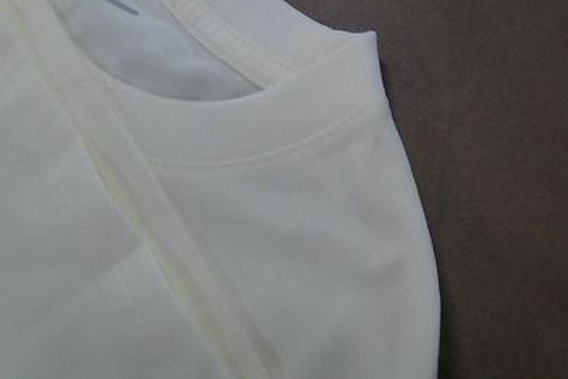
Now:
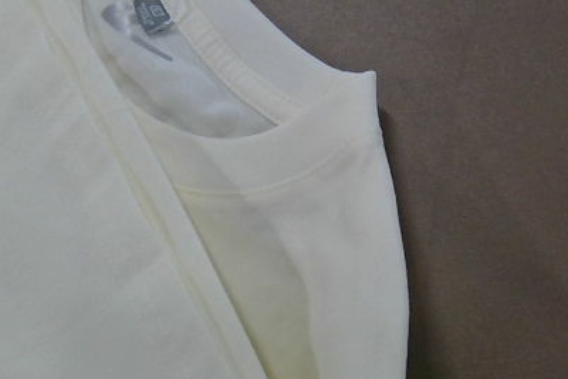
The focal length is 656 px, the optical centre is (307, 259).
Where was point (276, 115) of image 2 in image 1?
[261, 78]
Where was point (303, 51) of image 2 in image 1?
[290, 4]
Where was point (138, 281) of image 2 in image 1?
[99, 268]
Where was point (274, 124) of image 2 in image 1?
[259, 88]
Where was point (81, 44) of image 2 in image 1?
out of view
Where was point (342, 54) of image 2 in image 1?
[336, 6]
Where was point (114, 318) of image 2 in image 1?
[71, 311]
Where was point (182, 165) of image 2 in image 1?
[151, 134]
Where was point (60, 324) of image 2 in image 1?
[7, 319]
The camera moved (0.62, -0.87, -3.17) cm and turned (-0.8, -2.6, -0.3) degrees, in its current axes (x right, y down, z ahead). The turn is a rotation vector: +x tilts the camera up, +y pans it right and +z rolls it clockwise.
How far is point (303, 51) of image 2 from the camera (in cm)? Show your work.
Same point in image 1: (290, 4)
Lens distortion: small
With the camera's turn undone = (290, 4) rotated by (0.8, 2.6, 0.3) degrees = (321, -7)
Disparity in y = -7 - 51 = -58 px
Pixels from centre = -7 - 259 = -266 px
Depth = (focal length * move down - pixels from centre * move ahead) / disparity = (656 * (-0.87) - (-266) * (-3.17)) / (-58) = (-570.72 - 843.22) / (-58) = -1413.94 / (-58) = 24.4 cm
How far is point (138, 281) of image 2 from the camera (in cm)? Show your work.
Same point in image 1: (99, 268)
Lens distortion: small
With the camera's turn undone = (99, 268) rotated by (0.8, 2.6, 0.3) degrees = (131, 258)
Disparity in y = 258 - 281 = -23 px
Pixels from centre = 258 - 259 = -1 px
Depth = (focal length * move down - pixels from centre * move ahead) / disparity = (656 * (-0.87) - (-1) * (-3.17)) / (-23) = (-570.72 - 3.17) / (-23) = -573.89 / (-23) = 25.0 cm
